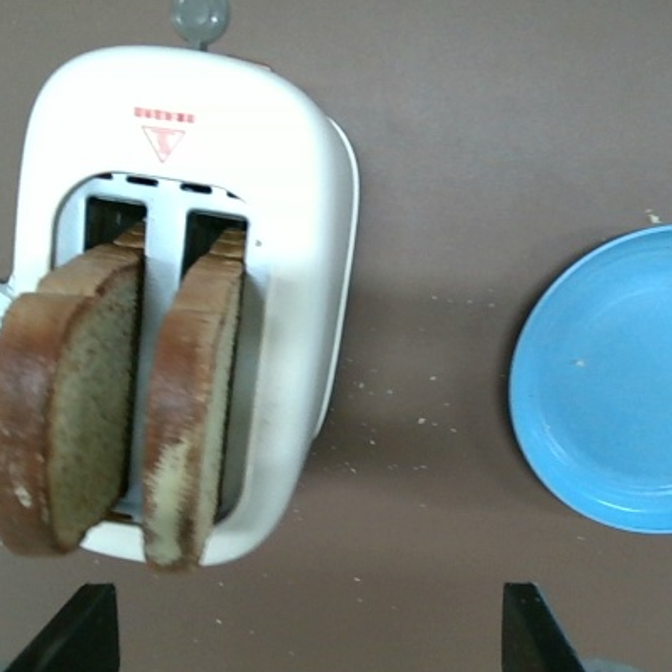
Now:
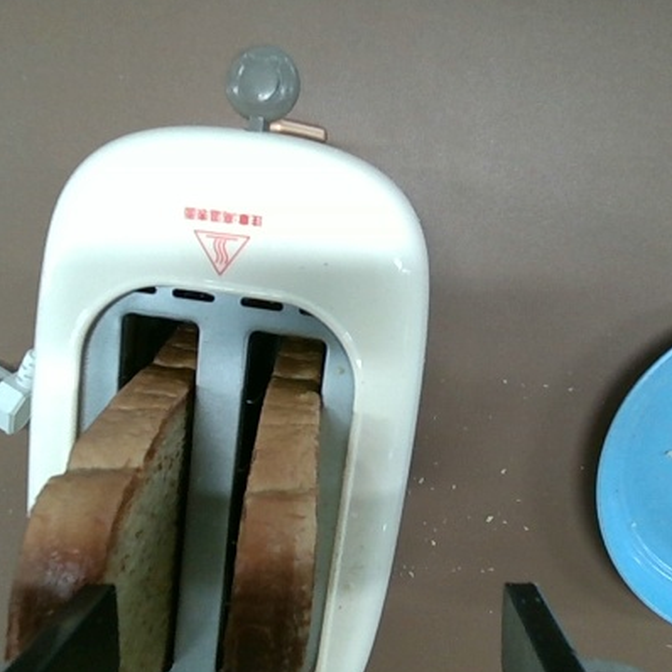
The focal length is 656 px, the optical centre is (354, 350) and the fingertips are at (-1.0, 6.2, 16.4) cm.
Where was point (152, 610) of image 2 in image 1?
[107, 431]
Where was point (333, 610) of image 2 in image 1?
[254, 442]
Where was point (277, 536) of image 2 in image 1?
[186, 331]
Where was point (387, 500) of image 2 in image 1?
[299, 347]
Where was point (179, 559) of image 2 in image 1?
[132, 404]
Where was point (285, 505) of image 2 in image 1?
[196, 315]
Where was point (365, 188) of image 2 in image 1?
[277, 93]
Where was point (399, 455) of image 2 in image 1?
[308, 313]
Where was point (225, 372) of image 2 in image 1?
[168, 244]
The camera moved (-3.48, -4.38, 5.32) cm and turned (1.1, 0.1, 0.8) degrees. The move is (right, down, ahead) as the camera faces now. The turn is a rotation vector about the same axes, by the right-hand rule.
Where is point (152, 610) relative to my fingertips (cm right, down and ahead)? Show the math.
Same point in image 1: (107, 431)
Lens distortion: small
Corrected for the turn = (107, 431) rotated by (-1.1, -0.1, -0.8) degrees = (106, 447)
Parallax in y = 447 − 610 = -163 px
Pixels from centre = 447 − 350 = 97 px
Depth = (focal length × move down − pixels from centre × move ahead) ÷ parallax = (656 × (-4.38) − 97 × 5.32) ÷ (-163) = (-2873.28 − 516.04) ÷ (-163) = -3389.32 ÷ (-163) = 20.8 cm
Right of the camera = (x − centre x) × depth ÷ focal length = (152 − 354) × 20.8 ÷ 656 = -6.4 cm
Down from the camera = (y − centre y) × depth ÷ focal length = (610 − 350) × 20.8 ÷ 656 = 8.2 cm
From the fingertips = (right, down, depth) − fingertips = (-6.4, 8.2, 20.8) − (-1.0, 6.2, 16.4) = (-5.4, 2.0, 4.4) cm
Is that point where the fingertips would close? no
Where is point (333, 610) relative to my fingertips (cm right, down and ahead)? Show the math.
Same point in image 1: (254, 442)
Lens distortion: small
Corrected for the turn = (254, 442) rotated by (-1.1, -0.1, -0.8) degrees = (254, 456)
Parallax in y = 456 − 610 = -154 px
Pixels from centre = 456 − 350 = 106 px
Depth = (focal length × move down − pixels from centre × move ahead) ÷ parallax = (656 × (-4.38) − 106 × 5.32) ÷ (-154) = (-2873.28 − 563.92) ÷ (-154) = -3437.2 ÷ (-154) = 22.3 cm
Right of the camera = (x − centre x) × depth ÷ focal length = (333 − 354) × 22.3 ÷ 656 = -0.7 cm
Down from the camera = (y − centre y) × depth ÷ focal length = (610 − 350) × 22.3 ÷ 656 = 8.8 cm
From the fingertips = (right, down, depth) − fingertips = (-0.7, 8.8, 22.3) − (-1.0, 6.2, 16.4) = (0.3, 2.6, 5.9) cm
Is that point where the fingertips would close? no
